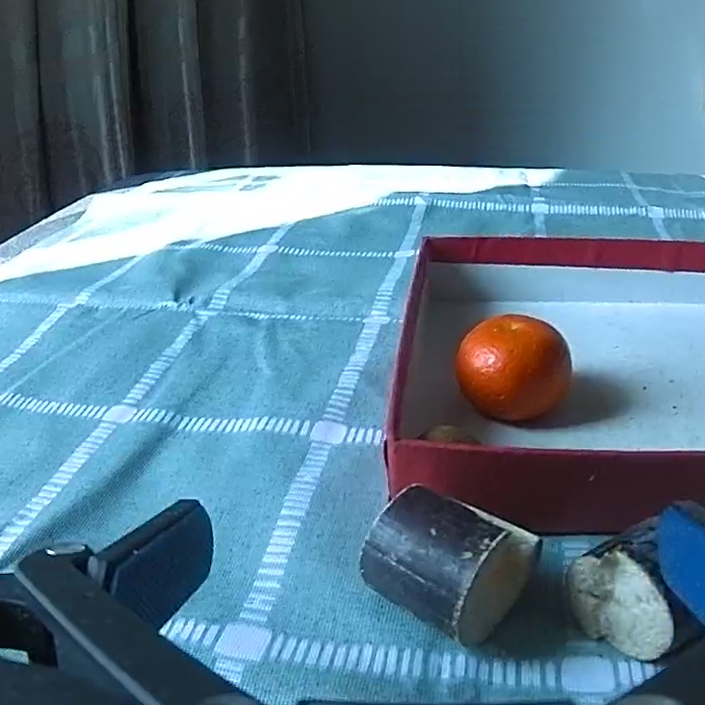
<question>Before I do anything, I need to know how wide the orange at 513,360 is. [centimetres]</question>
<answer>4.3 centimetres</answer>
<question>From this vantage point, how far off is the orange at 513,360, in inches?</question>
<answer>That's 10.1 inches.</answer>
